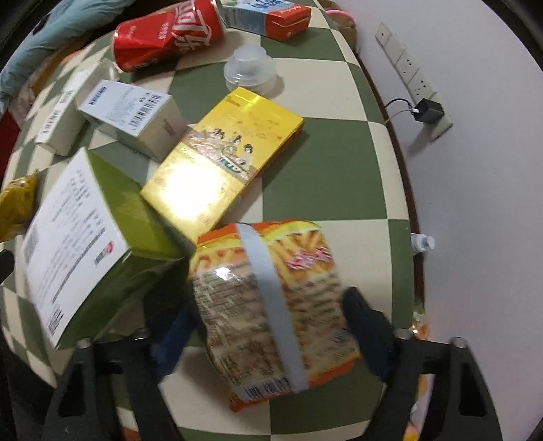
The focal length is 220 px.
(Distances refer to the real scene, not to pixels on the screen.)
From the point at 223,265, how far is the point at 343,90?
151 mm

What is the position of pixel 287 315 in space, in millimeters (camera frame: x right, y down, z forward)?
(7, 39, 83)

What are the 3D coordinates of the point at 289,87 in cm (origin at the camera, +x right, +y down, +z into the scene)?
(1.4, -10.0, 14.1)

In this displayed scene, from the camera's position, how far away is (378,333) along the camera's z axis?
0.223 feet

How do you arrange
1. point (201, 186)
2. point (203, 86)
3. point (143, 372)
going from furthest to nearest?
point (203, 86) > point (201, 186) > point (143, 372)

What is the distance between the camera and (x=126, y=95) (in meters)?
0.103

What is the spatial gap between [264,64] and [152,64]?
123mm

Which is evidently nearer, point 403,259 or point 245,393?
point 245,393

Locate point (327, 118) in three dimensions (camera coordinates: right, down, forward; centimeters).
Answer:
(3.8, -7.1, 13.5)

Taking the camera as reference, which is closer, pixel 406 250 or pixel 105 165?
pixel 105 165

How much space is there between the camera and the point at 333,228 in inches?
4.69

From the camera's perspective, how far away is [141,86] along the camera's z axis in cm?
14.5

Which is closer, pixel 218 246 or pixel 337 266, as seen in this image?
pixel 218 246

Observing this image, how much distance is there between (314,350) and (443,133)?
1.632ft

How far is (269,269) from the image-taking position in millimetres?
86

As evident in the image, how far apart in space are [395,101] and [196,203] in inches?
24.90

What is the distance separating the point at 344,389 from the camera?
0.325 feet

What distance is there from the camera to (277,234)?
0.095 metres

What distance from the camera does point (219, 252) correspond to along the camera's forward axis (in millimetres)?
89

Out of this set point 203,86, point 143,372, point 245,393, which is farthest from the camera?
point 203,86

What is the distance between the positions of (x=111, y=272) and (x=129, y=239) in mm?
15

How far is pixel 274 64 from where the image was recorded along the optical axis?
127mm

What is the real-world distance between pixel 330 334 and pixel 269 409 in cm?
7.0
